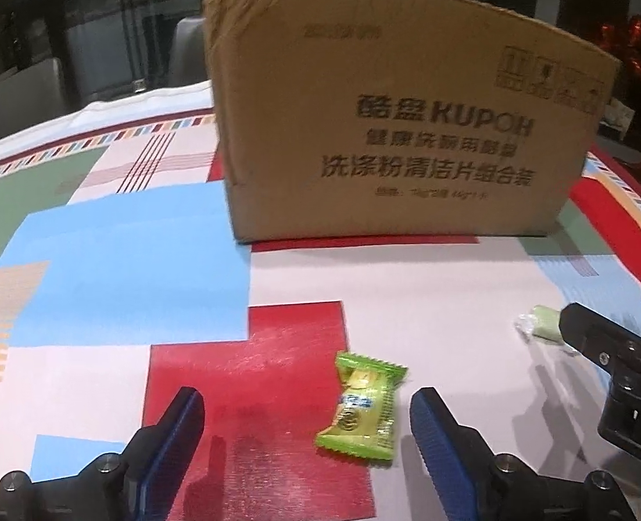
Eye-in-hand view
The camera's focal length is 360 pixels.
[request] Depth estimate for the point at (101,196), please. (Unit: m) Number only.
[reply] 0.262
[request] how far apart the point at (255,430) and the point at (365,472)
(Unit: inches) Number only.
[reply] 1.9
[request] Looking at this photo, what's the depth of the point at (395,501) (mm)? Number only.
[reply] 113
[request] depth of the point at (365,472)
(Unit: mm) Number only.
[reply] 122
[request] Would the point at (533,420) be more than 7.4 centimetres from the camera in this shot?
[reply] yes
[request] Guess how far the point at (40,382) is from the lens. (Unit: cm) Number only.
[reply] 13.7
